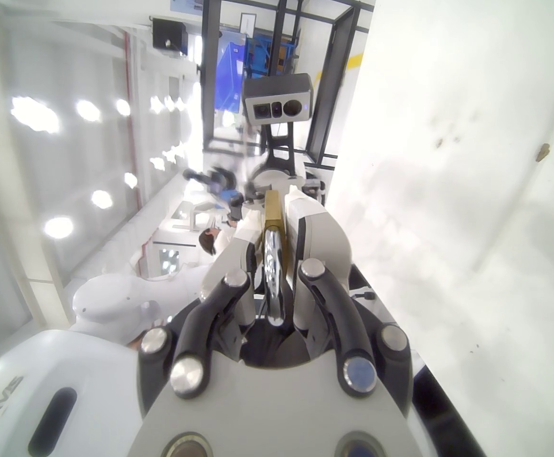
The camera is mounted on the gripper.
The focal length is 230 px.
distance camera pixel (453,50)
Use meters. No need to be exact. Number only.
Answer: 0.25
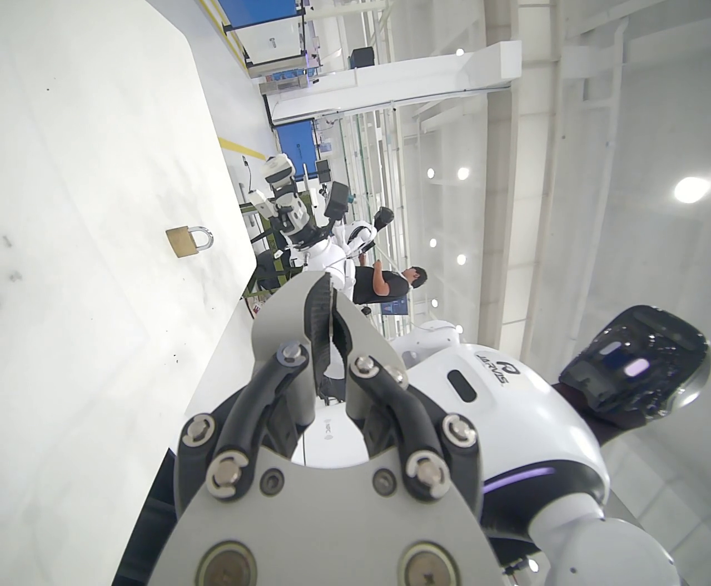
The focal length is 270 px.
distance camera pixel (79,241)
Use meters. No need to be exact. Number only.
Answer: 0.22
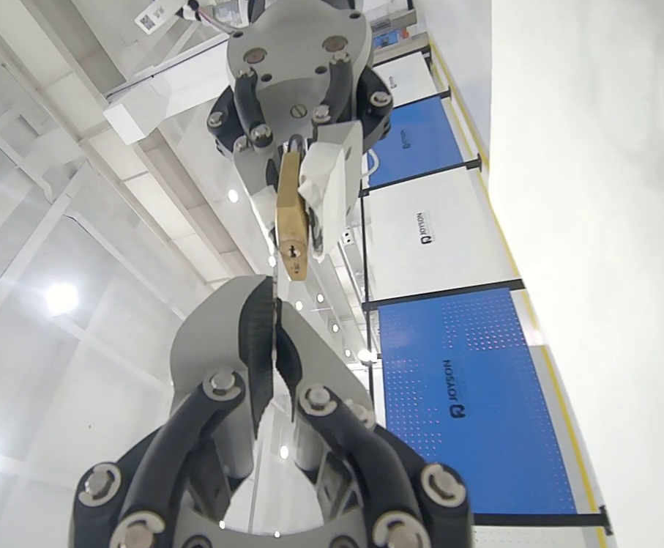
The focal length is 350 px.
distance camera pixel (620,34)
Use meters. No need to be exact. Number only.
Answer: 0.27
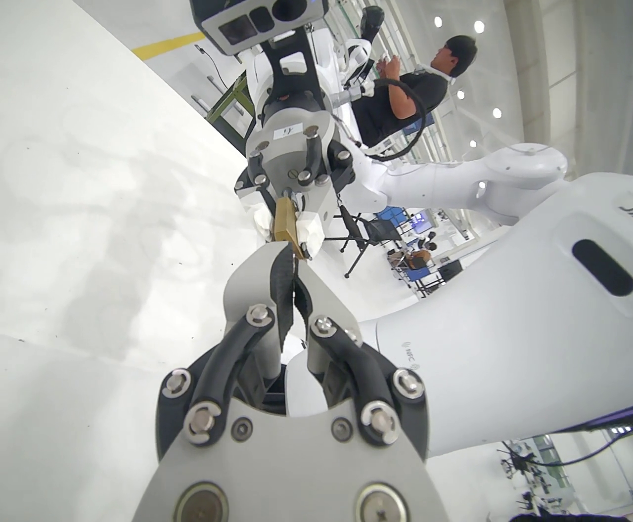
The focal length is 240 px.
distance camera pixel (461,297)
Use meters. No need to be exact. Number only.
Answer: 0.32
